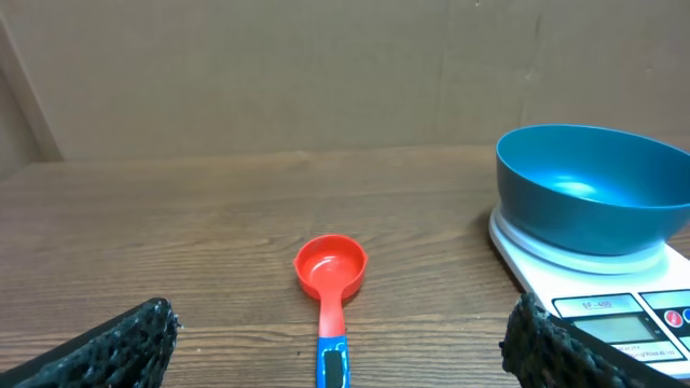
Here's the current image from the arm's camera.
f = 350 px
How far does the surface at (299, 136) sit from the surface at (456, 172)? Round it. Say it as you would aloud.
Answer: Twenty-seven centimetres.
Which one is closer to the lens, the surface at (235, 247) or the surface at (501, 25), in this image?
Answer: The surface at (235, 247).
Estimate the depth separation of the surface at (299, 136) relative to the surface at (456, 172). Round it. Say it as you would aloud.
Answer: Nine centimetres.
What's the distance from my viewpoint to the surface at (582, 295)? Round it. Say it as you would aloud.
Answer: Twenty-eight centimetres.
